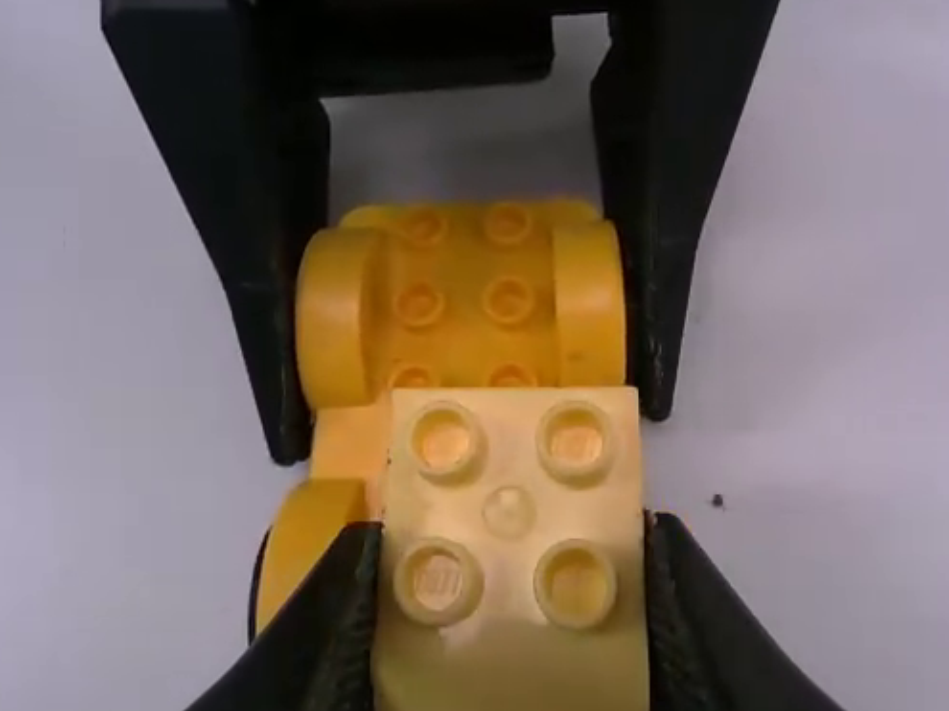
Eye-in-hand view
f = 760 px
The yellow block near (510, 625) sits 0.009 m from the gripper's fingertips.
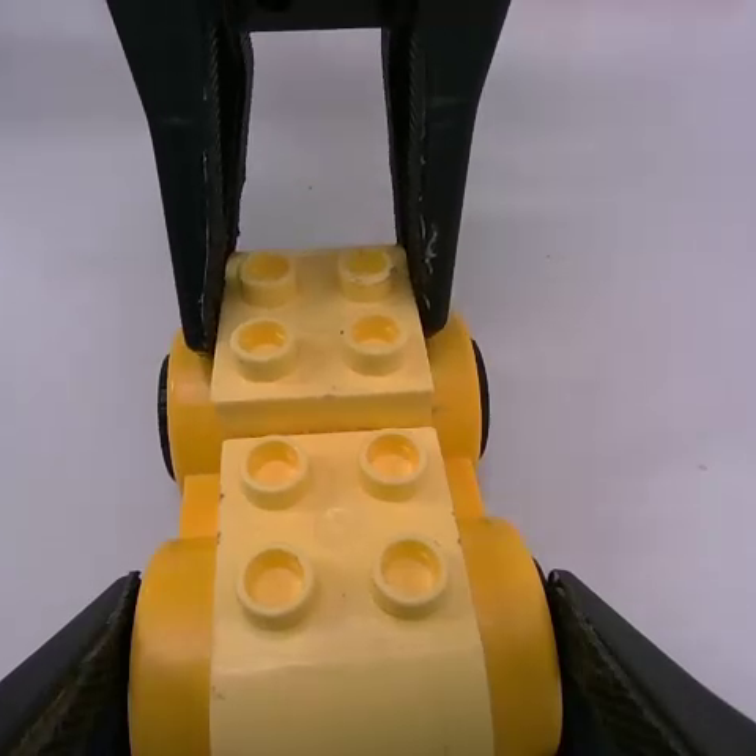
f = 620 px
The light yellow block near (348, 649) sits 0.020 m from the gripper's fingertips.
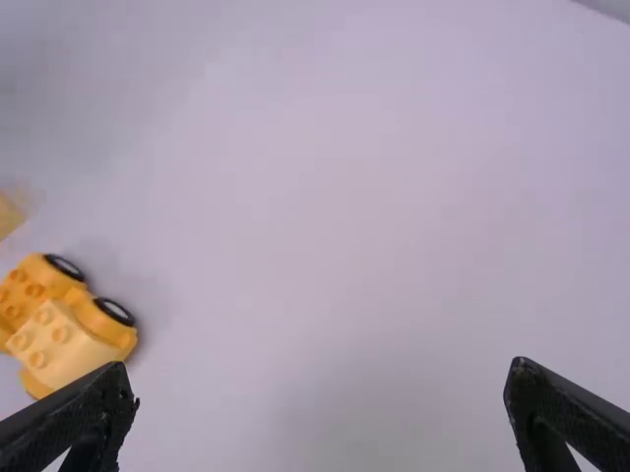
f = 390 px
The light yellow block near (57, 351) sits 0.179 m from the gripper's fingertips.
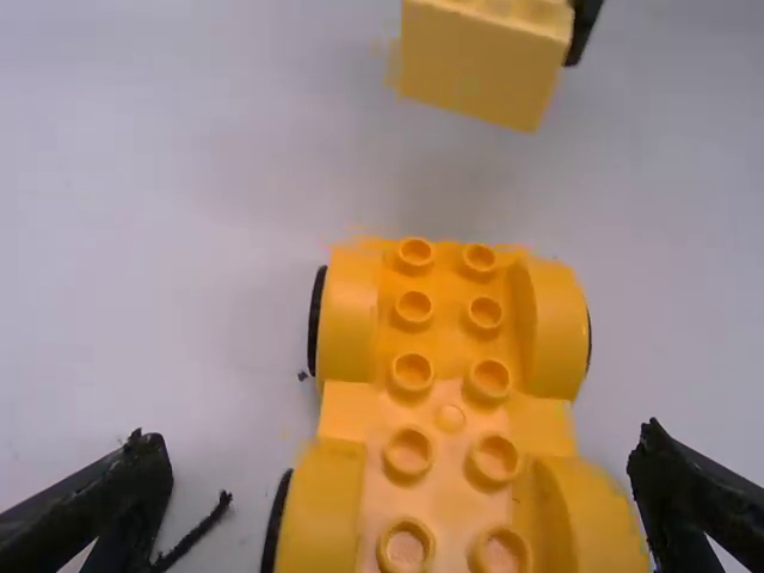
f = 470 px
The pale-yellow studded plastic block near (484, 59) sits 0.081 m from the gripper's fingertips.
